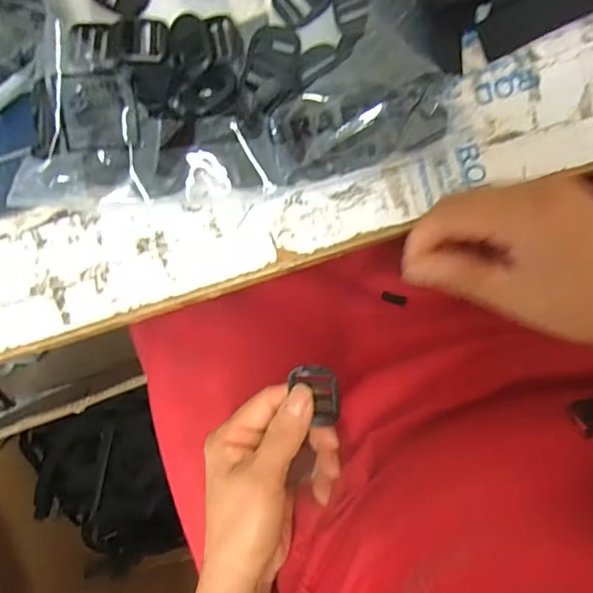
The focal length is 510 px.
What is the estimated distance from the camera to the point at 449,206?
10.13 inches

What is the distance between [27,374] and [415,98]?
0.892m

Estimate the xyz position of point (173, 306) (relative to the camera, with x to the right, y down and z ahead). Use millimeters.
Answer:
(-84, 7, 358)

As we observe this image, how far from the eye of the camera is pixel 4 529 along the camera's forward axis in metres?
0.882

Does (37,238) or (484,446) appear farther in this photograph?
(37,238)

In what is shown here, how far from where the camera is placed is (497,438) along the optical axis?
293mm

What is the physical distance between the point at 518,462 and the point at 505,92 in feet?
0.754

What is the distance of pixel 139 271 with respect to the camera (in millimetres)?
356

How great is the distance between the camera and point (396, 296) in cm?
45.6

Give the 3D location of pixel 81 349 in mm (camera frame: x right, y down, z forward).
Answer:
(-399, 101, 967)

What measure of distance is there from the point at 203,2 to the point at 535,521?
37.5 cm

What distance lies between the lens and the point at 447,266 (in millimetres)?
270

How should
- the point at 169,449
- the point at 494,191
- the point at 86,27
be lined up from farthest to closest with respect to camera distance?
the point at 169,449 > the point at 86,27 > the point at 494,191

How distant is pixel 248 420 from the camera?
31.4 centimetres

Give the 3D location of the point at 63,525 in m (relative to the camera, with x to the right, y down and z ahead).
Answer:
(-0.442, 0.438, 0.967)

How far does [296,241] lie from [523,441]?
0.185 m

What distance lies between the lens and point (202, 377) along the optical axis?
0.403 meters

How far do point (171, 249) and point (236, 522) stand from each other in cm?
18.2

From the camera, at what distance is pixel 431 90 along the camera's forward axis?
0.308 m

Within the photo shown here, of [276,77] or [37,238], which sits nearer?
[276,77]

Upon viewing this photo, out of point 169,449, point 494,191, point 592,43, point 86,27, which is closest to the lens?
point 494,191

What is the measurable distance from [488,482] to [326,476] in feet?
0.319

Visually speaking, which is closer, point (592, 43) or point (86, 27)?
point (592, 43)
